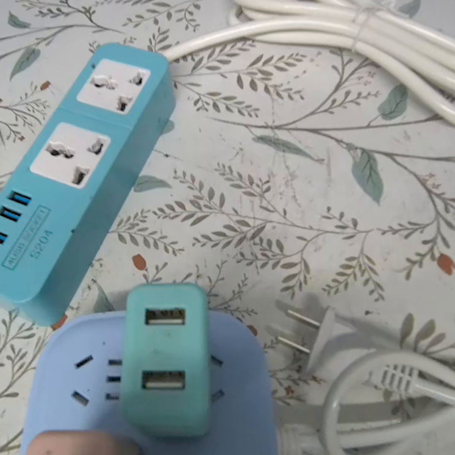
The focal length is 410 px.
- In the photo, is the teal plug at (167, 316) right or left of the teal power strip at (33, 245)? Answer in JSON.
- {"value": "right"}
- Ignoring left and right, is the teal power strip up or down from the teal plug in the picture? Answer in JSON.
- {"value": "up"}
- Compared with 1 inch, is the teal power strip narrower? Answer in JSON.
- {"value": false}
- If the teal power strip were pushed to the teal plug, would it move closer to the viewer or farther from the viewer? Answer in JSON.
- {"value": "closer"}
